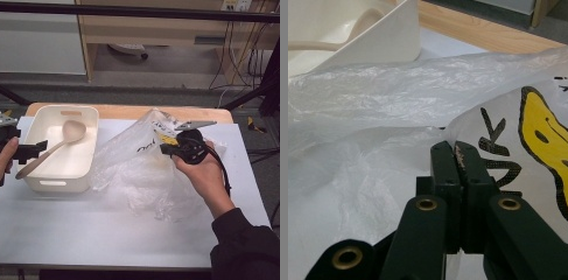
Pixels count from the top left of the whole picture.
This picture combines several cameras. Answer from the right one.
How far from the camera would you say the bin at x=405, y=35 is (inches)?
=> 13 inches
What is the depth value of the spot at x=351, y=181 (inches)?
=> 10 inches
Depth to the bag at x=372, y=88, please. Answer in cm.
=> 22 centimetres
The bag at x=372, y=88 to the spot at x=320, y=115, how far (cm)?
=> 5 centimetres
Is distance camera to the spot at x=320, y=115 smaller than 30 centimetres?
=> yes
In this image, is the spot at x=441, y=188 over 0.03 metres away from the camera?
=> yes
